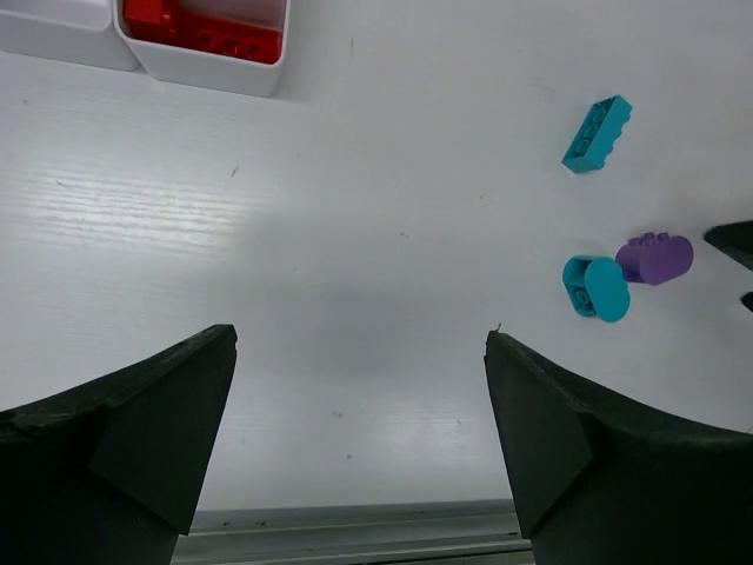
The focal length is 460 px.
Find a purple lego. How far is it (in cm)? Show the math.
Position in the image: (652, 259)
Edges: (646, 233), (664, 282)
Apparent span = √((664 - 646)² + (282 - 233)²) = 52 px
True span ≈ 4.9 cm
Distance from the camera = focal length × true span / apparent span = 460 × 4.9 / 52 = 43.3 cm
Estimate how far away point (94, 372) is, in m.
0.34
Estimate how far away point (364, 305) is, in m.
0.39
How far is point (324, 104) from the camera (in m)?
0.36
